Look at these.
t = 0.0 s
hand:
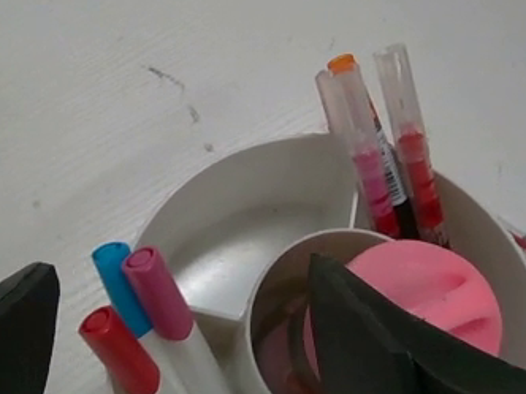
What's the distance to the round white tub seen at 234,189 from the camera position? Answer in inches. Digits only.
9.9
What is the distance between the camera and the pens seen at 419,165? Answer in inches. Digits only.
8.9
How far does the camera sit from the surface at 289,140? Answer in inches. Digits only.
9.2
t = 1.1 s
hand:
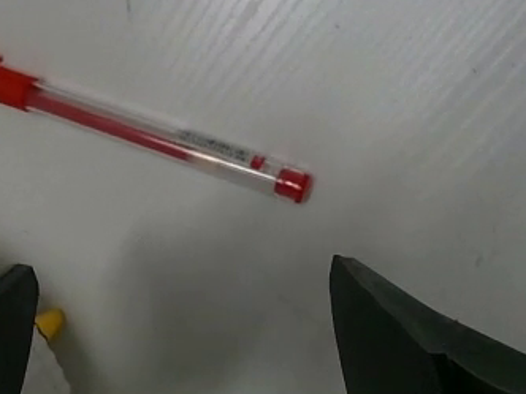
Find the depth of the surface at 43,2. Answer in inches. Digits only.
6.8
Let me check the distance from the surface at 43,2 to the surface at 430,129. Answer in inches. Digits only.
4.4
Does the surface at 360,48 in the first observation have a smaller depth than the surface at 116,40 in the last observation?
no
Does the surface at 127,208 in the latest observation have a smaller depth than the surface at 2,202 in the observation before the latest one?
yes
